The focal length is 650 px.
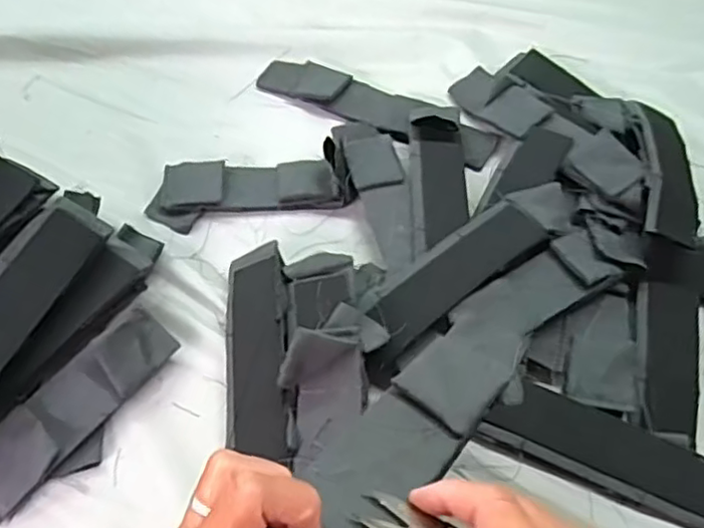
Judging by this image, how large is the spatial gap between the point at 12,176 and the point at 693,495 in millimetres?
504

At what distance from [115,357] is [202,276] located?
0.317 ft

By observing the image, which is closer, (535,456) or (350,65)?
(535,456)

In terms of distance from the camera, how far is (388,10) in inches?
28.41

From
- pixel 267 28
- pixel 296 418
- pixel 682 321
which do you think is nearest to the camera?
pixel 296 418

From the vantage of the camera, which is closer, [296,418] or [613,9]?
[296,418]

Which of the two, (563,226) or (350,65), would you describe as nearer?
(563,226)

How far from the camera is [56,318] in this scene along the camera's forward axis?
43.8 cm

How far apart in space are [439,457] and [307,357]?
150 millimetres

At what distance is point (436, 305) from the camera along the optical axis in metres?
0.455

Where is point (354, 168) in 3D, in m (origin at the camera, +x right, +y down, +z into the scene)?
(0.002, -0.080, 0.541)

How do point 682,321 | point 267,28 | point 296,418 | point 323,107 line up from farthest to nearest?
1. point 267,28
2. point 323,107
3. point 682,321
4. point 296,418

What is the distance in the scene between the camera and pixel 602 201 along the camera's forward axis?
517 millimetres

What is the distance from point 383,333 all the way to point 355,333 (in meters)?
0.032

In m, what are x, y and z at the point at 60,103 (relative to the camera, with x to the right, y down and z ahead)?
(-0.279, -0.153, 0.619)

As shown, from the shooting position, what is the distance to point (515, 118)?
57.2 cm

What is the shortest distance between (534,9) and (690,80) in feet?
0.623

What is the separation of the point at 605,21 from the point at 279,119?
0.394m

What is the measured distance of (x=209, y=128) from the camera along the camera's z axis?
59.9 cm

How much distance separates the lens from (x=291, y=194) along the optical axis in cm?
54.2

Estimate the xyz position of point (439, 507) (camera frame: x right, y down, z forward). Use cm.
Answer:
(3.6, 9.9, 26.7)

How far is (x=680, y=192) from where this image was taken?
1.667 feet

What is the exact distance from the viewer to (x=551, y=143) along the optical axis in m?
0.542
